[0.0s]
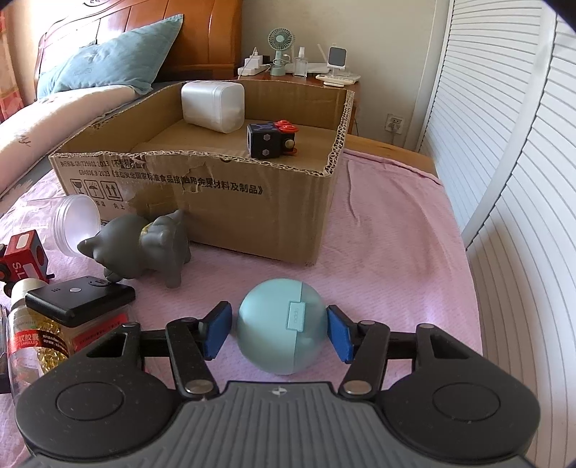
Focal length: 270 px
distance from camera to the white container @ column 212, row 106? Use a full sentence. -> In this image, the depth of the white container @ column 212, row 106 is roughly 11.4 inches.
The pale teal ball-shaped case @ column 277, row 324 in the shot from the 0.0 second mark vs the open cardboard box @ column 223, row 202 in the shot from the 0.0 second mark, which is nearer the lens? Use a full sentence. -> Out of the pale teal ball-shaped case @ column 277, row 324 in the shot from the 0.0 second mark and the open cardboard box @ column 223, row 202 in the shot from the 0.0 second mark, closest to the camera is the pale teal ball-shaped case.
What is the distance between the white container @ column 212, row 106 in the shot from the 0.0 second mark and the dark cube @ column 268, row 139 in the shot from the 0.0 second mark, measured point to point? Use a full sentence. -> The distance from the white container @ column 212, row 106 in the shot from the 0.0 second mark to the dark cube @ column 268, row 139 in the shot from the 0.0 second mark is 4.3 inches.
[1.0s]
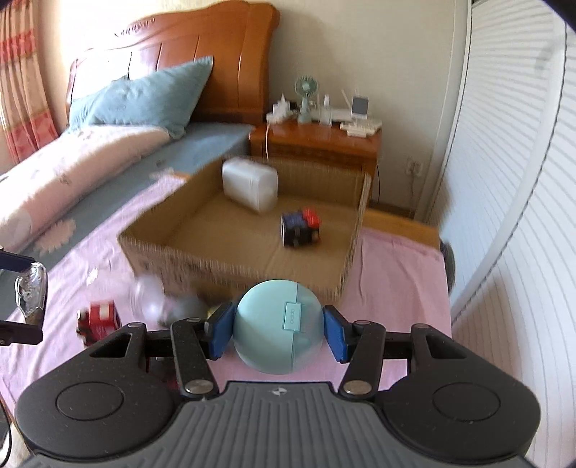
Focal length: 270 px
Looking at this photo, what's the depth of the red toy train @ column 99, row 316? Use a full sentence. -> The z-distance from the camera to the red toy train @ column 99, row 316 is 8.5 inches.
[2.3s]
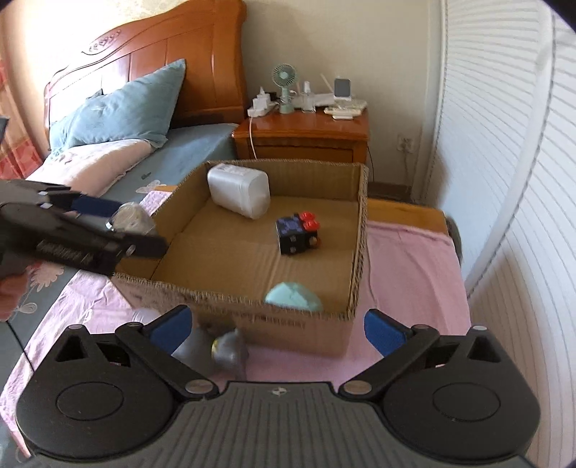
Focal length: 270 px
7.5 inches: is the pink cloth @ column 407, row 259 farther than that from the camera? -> yes
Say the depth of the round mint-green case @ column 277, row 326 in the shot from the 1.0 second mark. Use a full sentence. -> The round mint-green case @ column 277, row 326 in the shot from the 1.0 second mark lies at roughly 4.6 inches from the camera.
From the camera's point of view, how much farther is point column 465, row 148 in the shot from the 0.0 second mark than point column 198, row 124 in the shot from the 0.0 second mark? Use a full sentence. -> Relative to point column 198, row 124 in the shot from the 0.0 second mark, point column 465, row 148 in the shot from the 0.0 second mark is further back by 10.5 inches.
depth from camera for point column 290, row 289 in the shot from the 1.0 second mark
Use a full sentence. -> Point column 290, row 289 in the shot from the 1.0 second mark lies at roughly 5.4 inches from the camera.
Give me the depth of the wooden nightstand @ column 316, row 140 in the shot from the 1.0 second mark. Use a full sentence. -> From the look of it, the wooden nightstand @ column 316, row 140 in the shot from the 1.0 second mark is 34.5 inches from the camera.
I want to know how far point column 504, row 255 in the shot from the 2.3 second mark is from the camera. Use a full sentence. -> The z-distance from the camera to point column 504, row 255 in the shot from the 2.3 second mark is 15.6 inches.
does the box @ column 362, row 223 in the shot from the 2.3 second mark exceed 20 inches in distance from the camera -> no
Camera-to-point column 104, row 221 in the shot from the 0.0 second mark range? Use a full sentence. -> The z-distance from the camera to point column 104, row 221 in the shot from the 0.0 second mark is 8.3 inches.
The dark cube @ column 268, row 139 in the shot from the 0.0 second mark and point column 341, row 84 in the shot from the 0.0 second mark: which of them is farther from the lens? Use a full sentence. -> Depth comparison of the dark cube @ column 268, row 139 in the shot from the 0.0 second mark and point column 341, row 84 in the shot from the 0.0 second mark: the farther is point column 341, row 84 in the shot from the 0.0 second mark.
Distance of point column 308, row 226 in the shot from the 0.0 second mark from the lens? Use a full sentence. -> Point column 308, row 226 in the shot from the 0.0 second mark lies at roughly 6.1 inches from the camera.
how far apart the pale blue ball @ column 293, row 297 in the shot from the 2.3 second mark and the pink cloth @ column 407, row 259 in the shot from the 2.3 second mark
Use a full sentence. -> The Euclidean distance from the pale blue ball @ column 293, row 297 in the shot from the 2.3 second mark to the pink cloth @ column 407, row 259 in the shot from the 2.3 second mark measures 6.3 inches.
